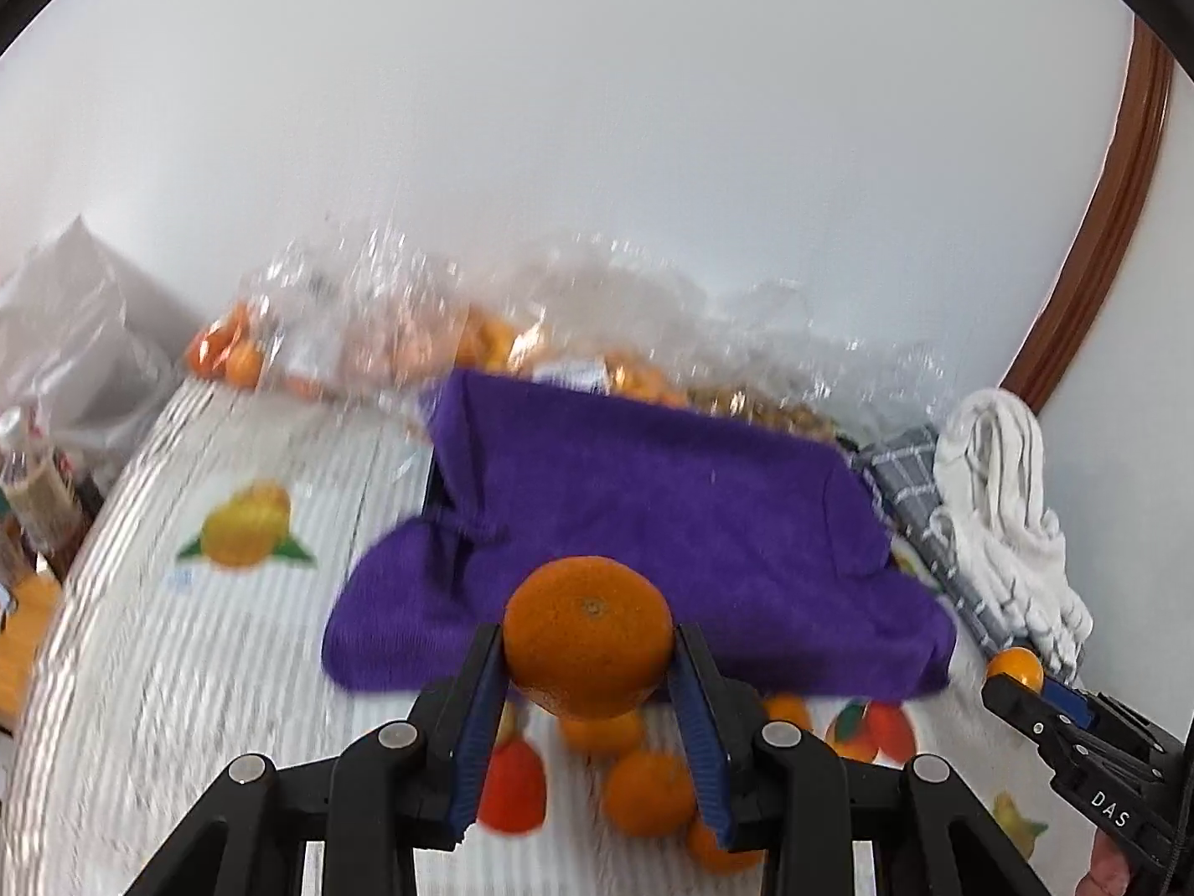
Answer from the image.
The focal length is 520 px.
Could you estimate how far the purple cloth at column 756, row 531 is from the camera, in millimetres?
Around 359 millimetres.
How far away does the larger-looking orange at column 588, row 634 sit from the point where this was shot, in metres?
Roughly 0.105 metres from the viewpoint.
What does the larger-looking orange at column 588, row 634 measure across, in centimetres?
About 3.7 centimetres, judging by the image.
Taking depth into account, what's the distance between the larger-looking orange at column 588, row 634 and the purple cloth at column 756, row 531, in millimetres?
Close to 282 millimetres.
